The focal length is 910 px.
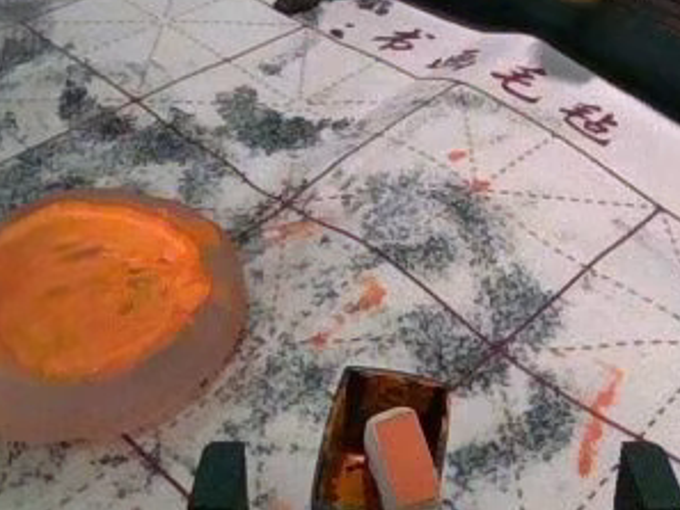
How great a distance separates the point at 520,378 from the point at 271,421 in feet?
0.246

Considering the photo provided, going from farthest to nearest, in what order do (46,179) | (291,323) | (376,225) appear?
1. (46,179)
2. (376,225)
3. (291,323)

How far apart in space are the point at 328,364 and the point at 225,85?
0.167 meters

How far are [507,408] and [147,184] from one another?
0.533 feet

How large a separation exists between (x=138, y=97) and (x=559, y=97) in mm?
179

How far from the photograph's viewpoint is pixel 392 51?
41.3 cm

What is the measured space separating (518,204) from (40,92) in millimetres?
213

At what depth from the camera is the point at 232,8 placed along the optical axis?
1.464ft

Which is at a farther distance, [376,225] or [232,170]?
[232,170]

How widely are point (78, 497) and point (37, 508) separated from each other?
0.011 meters

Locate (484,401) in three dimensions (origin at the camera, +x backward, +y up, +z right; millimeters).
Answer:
(-266, -43, 42)

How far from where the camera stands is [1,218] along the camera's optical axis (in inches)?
12.16

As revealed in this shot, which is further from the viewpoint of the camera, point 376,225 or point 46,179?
point 46,179

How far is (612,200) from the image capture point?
0.329 metres

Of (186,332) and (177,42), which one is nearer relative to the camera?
(186,332)

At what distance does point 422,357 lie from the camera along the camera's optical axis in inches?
10.92

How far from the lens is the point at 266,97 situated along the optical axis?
1.274ft

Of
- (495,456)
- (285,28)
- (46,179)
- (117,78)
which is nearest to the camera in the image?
(495,456)

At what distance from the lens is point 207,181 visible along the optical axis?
34.5 centimetres

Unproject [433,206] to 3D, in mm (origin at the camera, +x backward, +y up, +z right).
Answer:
(-320, 17, 34)

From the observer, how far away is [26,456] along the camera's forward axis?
258 mm

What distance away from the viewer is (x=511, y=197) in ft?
1.070

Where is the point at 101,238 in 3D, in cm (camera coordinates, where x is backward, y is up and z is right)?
(-30.1, 0.6, -7.8)
